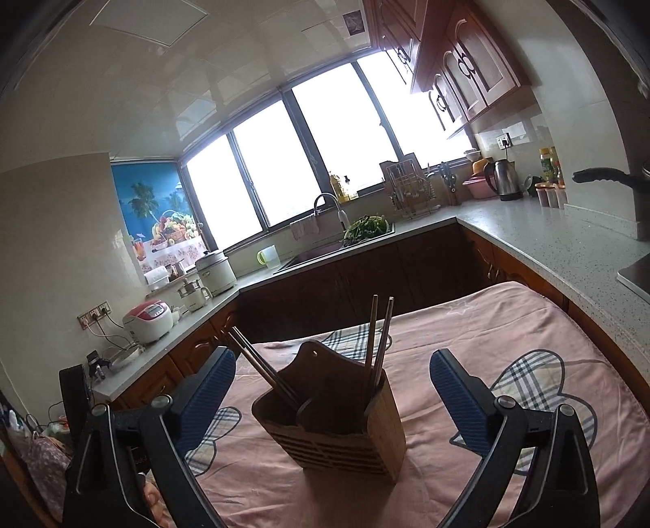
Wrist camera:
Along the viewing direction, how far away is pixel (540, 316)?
Pixel (540, 316) sits about 334 mm away.
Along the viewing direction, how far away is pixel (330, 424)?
Pixel (330, 424) sits about 230 mm away.
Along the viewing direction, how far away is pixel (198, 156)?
Pixel (198, 156) sits about 2159 mm away.
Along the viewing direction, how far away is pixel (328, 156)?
Pixel (328, 156) sits about 1928 mm away.
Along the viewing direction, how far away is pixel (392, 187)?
Pixel (392, 187) sits about 1539 mm away.
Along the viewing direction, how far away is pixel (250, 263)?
Pixel (250, 263) sits about 2207 mm away.
